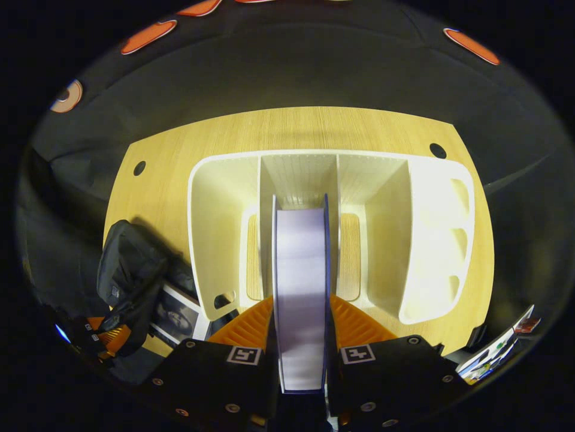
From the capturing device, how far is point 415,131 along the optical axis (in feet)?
1.23

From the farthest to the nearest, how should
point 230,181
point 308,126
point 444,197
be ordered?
1. point 308,126
2. point 230,181
3. point 444,197

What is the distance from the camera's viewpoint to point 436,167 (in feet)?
0.55

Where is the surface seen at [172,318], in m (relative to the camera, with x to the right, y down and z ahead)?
(-0.249, 0.241, 0.297)

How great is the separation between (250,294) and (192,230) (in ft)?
0.63

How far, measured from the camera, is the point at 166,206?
40.2cm

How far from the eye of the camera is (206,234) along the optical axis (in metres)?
0.23

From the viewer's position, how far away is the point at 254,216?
0.36 meters

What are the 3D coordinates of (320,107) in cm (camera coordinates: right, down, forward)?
(8.0, -31.8, 41.5)

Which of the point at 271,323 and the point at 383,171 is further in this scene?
the point at 383,171

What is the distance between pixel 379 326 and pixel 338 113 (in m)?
0.49

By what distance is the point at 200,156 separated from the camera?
425 mm

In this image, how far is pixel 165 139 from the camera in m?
0.47

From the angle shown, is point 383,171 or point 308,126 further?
point 308,126

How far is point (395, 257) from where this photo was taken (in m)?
0.22

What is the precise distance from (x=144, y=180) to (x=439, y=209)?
2.185 ft

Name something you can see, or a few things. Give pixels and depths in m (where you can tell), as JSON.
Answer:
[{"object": "schoolbag", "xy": [127, 264]}, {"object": "book", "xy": [300, 269], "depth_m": 0.126}]

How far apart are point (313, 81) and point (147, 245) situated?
517 millimetres
